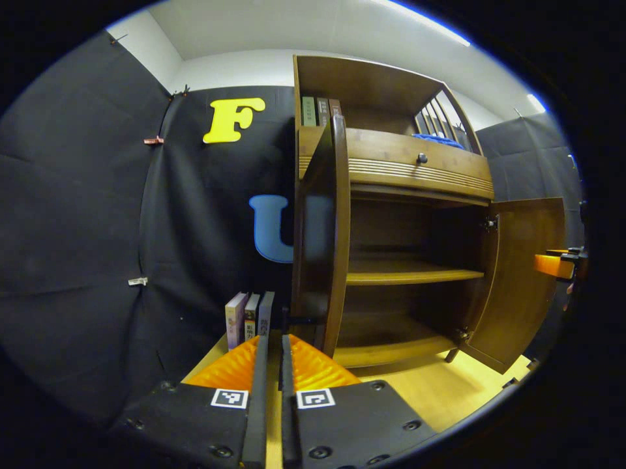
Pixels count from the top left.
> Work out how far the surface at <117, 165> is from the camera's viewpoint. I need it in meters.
Around 0.477 m.
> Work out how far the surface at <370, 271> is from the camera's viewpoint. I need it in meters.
Around 0.515 m.
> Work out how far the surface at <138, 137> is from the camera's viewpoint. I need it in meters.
Around 0.565 m.
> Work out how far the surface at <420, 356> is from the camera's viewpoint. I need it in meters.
Around 0.472 m.
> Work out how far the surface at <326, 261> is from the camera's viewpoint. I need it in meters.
Around 0.169 m.
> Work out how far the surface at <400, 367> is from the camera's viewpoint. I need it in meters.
Around 0.506 m.
